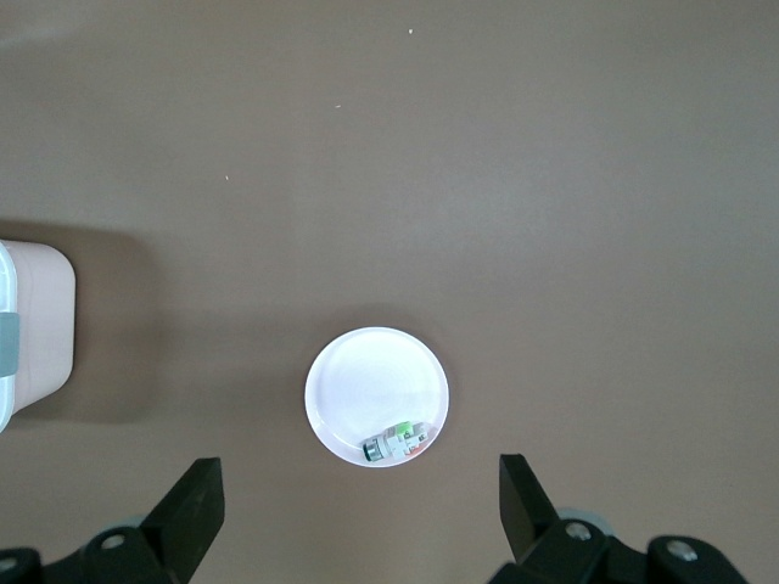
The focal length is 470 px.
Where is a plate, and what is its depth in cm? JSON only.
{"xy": [374, 380], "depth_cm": 61.5}
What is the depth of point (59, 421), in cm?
63.0
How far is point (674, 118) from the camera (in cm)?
58.7
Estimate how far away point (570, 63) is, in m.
0.583
